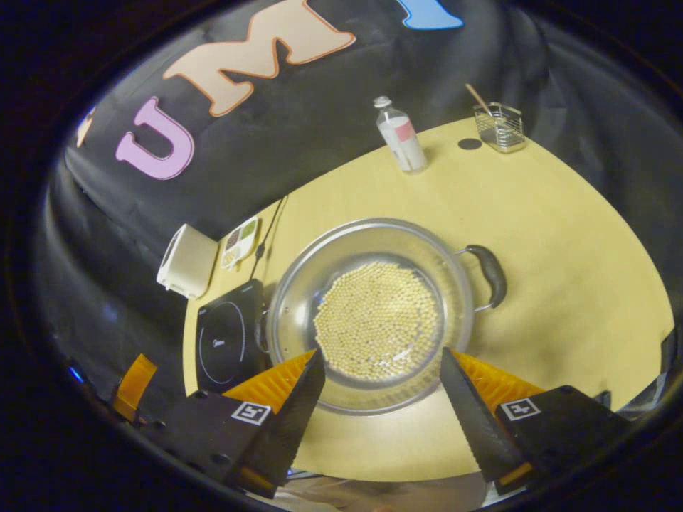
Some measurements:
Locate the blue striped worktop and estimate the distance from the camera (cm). not found
Estimate the camera's range to the pot located at (368, 312). 31.8 cm
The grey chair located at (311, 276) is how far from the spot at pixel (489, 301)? no grey chair in this image
